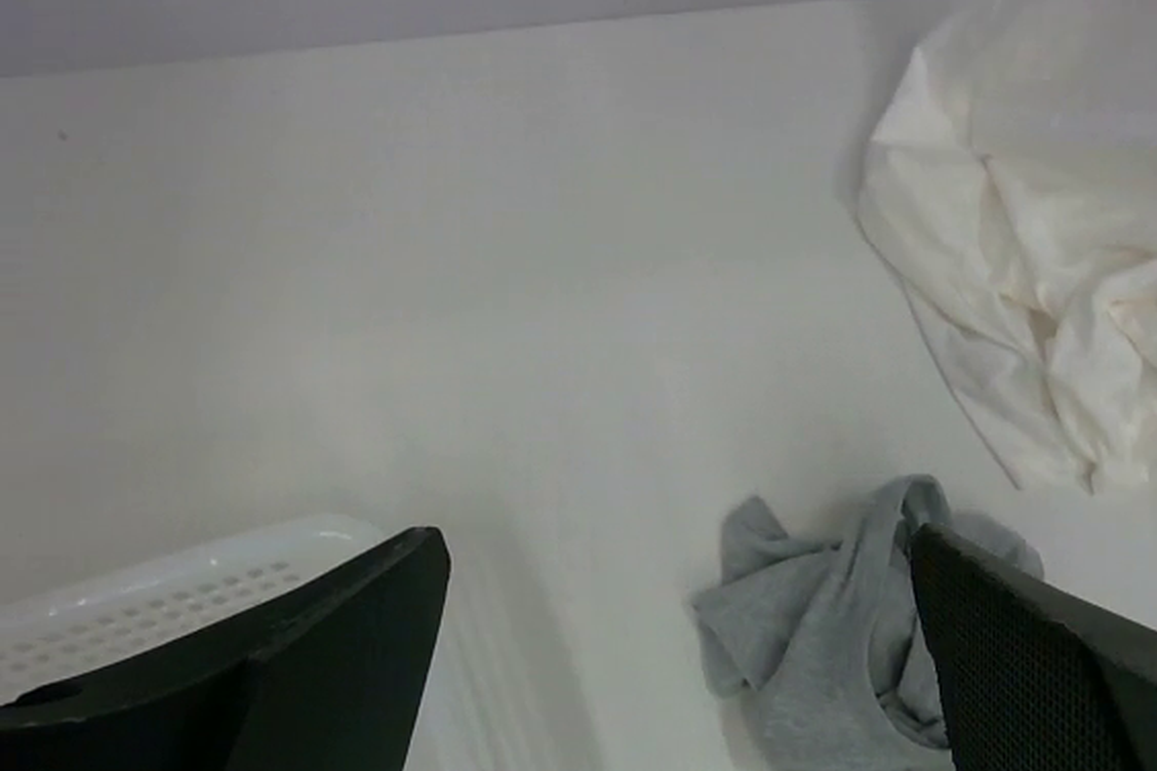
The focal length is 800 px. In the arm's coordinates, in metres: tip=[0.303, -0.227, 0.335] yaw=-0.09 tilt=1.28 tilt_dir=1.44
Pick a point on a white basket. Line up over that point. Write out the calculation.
White basket: at (74, 630)
Going straight down, the gripper lands at: (593, 703)
Gap right in the image ~ -0.226 m
Gap up in the image ~ 0.017 m
Image right, in the arm's axes = (cos(yaw), sin(yaw)) = (cos(-0.09), sin(-0.09)) = (0.996, -0.090)
Image up, in the arm's axes = (-sin(yaw), cos(yaw)) = (0.090, 0.996)
Move = gap right * image right + gap up * image up = -0.226 * (0.996, -0.090) + 0.017 * (0.090, 0.996) = (-0.224, 0.037) m
Goal = tip + move = (0.303, -0.227) + (-0.224, 0.037) = (0.079, -0.190) m
Distance to move = sqrt((-0.224)**2 + 0.037**2) = 0.227 m
Lined up before moving (within 0.02 m)? 0.227 >= 0.02, so no
